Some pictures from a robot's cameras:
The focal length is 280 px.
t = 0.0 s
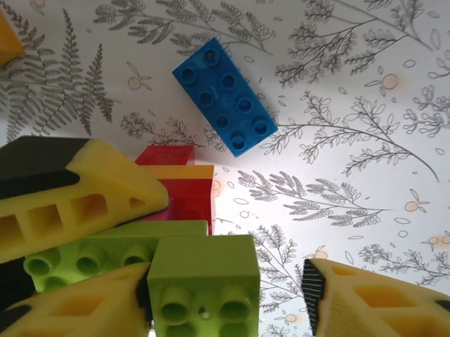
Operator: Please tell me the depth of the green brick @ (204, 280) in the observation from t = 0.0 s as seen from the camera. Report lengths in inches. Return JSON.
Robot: {"value_in": 2.9}
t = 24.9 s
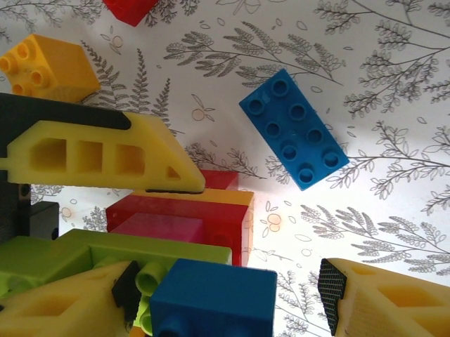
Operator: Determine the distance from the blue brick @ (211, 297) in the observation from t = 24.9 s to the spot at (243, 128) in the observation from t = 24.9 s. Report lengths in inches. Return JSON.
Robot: {"value_in": 4.9}
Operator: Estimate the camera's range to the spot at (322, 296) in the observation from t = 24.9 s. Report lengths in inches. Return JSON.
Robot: {"value_in": 3.6}
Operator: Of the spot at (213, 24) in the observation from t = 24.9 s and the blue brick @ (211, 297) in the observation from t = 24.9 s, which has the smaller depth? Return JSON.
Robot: {"value": "blue brick @ (211, 297) in the observation from t = 24.9 s"}
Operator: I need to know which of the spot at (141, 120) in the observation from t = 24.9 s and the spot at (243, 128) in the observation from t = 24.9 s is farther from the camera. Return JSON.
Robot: {"value": "spot at (243, 128) in the observation from t = 24.9 s"}
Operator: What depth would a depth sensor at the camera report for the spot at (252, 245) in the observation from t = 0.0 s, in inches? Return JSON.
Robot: {"value_in": 3.3}
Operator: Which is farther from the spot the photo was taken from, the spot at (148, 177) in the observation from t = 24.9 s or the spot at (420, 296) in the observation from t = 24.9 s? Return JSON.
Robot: {"value": "spot at (148, 177) in the observation from t = 24.9 s"}
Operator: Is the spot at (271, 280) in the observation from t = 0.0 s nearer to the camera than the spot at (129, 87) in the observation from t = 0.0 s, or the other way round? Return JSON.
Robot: {"value": "spot at (129, 87) in the observation from t = 0.0 s"}
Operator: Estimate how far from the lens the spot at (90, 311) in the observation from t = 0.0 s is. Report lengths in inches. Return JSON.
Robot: {"value_in": 2.8}
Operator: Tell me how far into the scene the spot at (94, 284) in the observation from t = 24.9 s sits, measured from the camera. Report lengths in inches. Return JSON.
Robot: {"value_in": 2.9}
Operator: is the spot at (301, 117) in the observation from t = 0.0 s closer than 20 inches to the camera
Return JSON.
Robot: {"value": true}
